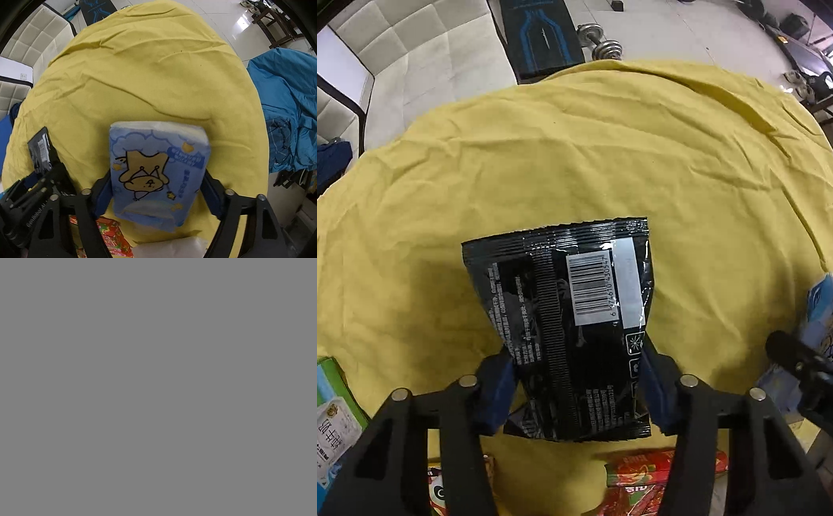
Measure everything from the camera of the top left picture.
The estimated distance from the yellow cloth @ (138, 69) to the blue pack @ (156, 169) is 7.8 cm.
In this image, the depth of the yellow cloth @ (138, 69) is roughly 9.0 cm.
Judging by eye, the spot at (198, 171) is 7.7 cm from the camera.
Measured point to point, the spot at (96, 231) and the spot at (198, 171) are 7.3 cm apart.
The spot at (96, 231) lies at roughly 4.2 cm from the camera.
The camera sees the spot at (53, 140) at a depth of 9.7 cm.
